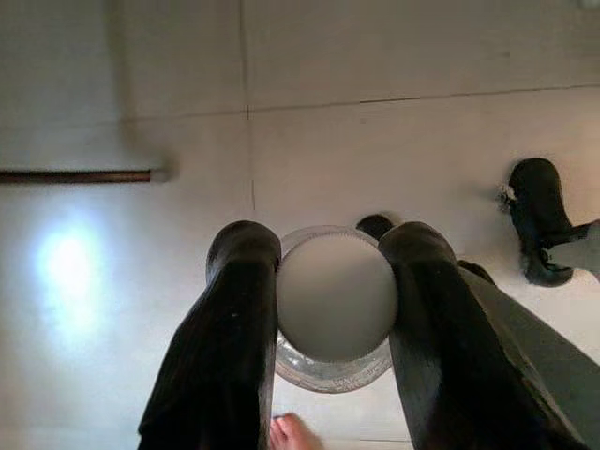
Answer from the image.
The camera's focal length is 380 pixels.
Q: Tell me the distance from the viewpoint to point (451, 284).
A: 71 mm
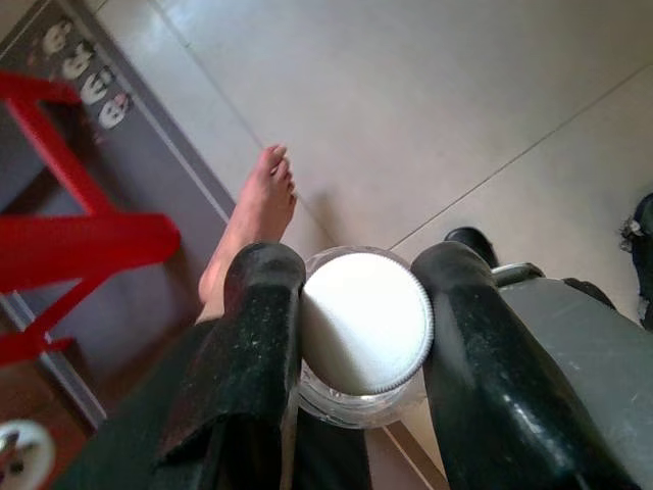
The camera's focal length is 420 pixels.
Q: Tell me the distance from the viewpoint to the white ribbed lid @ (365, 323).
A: 79 mm
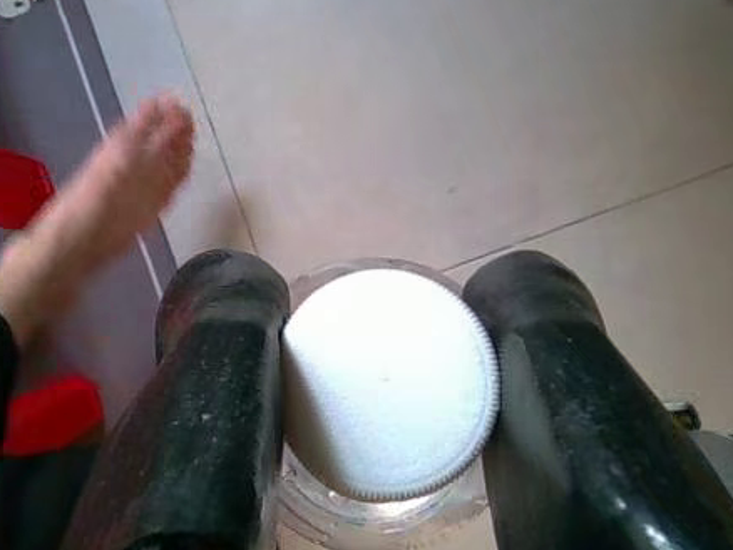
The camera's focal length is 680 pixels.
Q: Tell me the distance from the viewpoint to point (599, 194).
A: 611 mm
